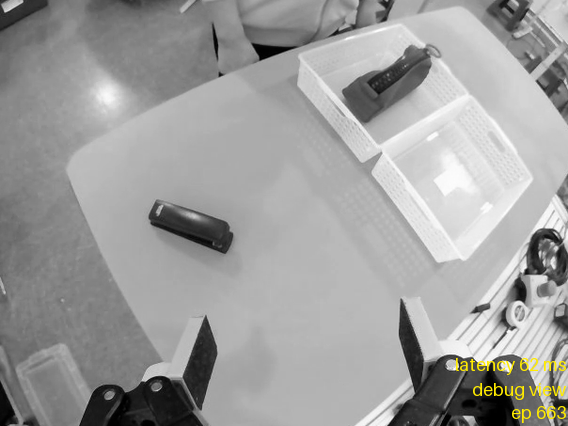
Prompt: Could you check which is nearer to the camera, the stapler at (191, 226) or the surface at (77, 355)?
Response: The stapler at (191, 226).

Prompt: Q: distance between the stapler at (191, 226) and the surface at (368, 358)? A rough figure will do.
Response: 317mm.

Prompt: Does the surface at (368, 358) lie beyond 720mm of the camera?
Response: No.

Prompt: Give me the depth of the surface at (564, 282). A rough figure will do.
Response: 689mm.

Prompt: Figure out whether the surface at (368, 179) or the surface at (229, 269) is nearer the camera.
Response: The surface at (229, 269).

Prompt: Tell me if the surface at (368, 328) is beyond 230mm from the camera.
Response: Yes.

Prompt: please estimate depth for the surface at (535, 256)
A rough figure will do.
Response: 726mm.

